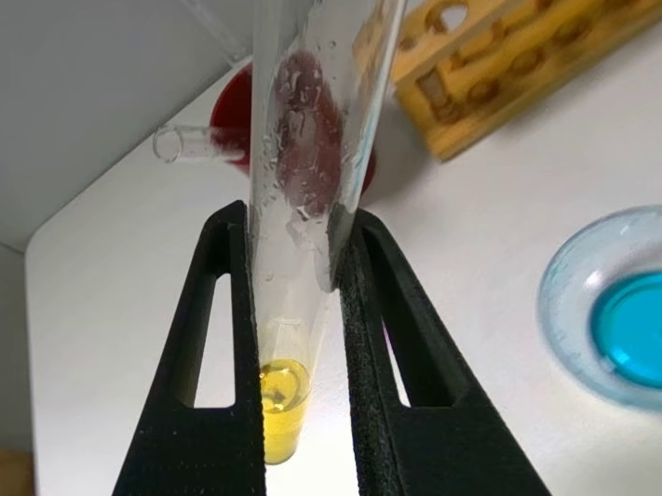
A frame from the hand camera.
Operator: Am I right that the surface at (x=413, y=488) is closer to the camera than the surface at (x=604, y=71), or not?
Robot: Yep.
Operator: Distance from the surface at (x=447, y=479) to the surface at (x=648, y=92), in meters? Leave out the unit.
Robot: 0.340
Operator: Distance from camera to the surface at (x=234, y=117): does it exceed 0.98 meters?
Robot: Nope.
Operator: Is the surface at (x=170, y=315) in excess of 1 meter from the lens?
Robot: Nope.
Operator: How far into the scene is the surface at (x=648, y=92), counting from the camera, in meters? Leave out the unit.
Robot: 0.354
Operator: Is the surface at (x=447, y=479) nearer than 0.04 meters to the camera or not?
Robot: Nope.
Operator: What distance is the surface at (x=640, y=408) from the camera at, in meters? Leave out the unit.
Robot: 0.297
